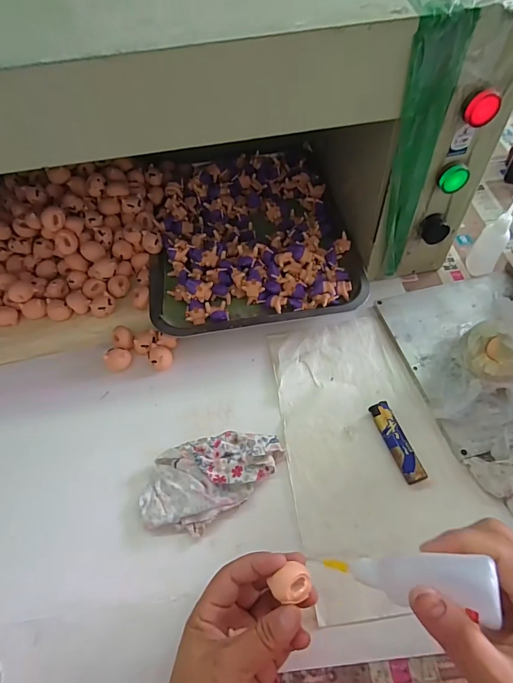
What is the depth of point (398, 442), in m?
0.38
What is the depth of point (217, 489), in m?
0.37
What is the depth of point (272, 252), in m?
0.52
